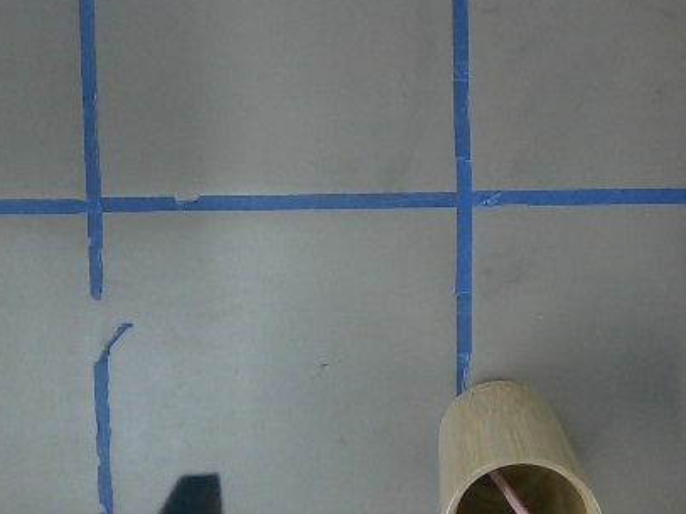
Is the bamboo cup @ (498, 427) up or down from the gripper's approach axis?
To aim directly at the bamboo cup @ (498, 427), the end effector must shift, in its own frame, down.

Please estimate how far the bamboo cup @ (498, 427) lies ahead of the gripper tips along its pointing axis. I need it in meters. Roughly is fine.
The forward offset of the bamboo cup @ (498, 427) from the gripper's fingertips along the approach axis is 0.27 meters.

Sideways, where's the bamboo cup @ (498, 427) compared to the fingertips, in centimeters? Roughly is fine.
I need to move sideways to line up with the bamboo cup @ (498, 427), and the move is 4 centimeters to the right.

